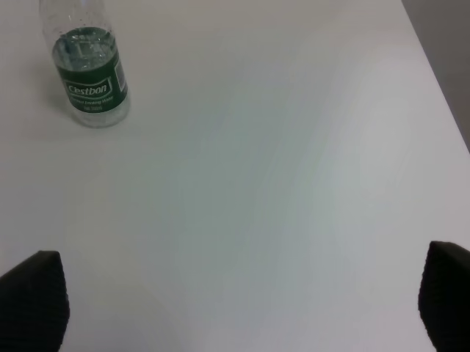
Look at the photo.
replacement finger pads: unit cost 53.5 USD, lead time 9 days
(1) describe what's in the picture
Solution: A clear bottle with a printed label stands near the top left of a plain pale surface, with dark gripper fingers at the lower left and right edges.
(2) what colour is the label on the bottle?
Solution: dark green
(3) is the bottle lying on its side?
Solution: No, the bottle is standing upright.
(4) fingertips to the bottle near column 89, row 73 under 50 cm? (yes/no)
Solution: yes
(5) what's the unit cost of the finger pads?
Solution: 53.5 USD
